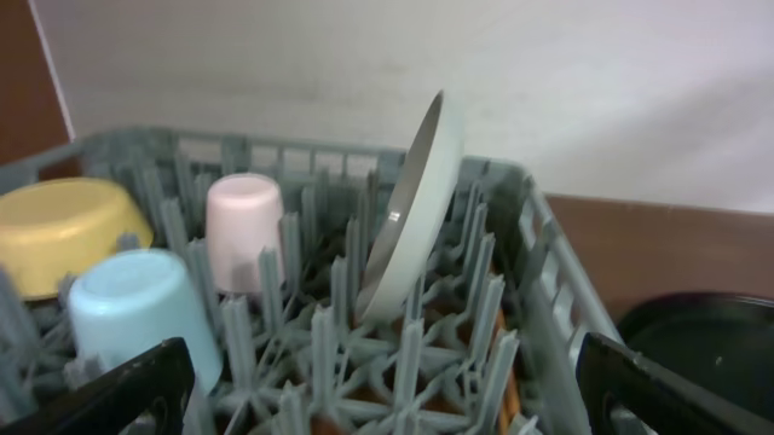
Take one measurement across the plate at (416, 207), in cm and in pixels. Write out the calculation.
Physical span ≈ 14.3 cm
Edge pixels: (376, 321), (456, 102)
Span in the image = √((456 − 376)² + (321 − 102)²) = 233 px
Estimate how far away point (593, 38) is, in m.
0.509
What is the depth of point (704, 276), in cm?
45.3
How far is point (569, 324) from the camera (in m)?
0.264
